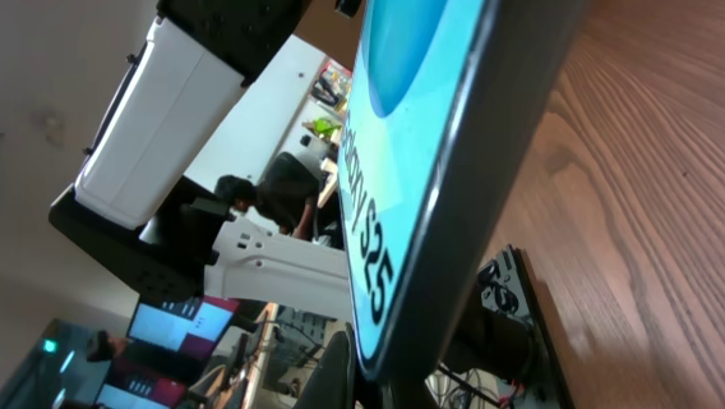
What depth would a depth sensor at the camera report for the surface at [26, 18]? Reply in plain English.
Somewhere near 2.38 m.

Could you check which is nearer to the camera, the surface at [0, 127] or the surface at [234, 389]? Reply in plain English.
The surface at [234, 389], I think.

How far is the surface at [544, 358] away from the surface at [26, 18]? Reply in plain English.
It comes to 3.14 m.

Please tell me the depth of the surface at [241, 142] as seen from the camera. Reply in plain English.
About 2.70 m.

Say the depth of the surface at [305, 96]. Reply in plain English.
Approximately 2.50 m.

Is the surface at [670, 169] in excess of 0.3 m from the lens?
Yes

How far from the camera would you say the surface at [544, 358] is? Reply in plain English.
Roughly 0.41 m from the viewpoint.

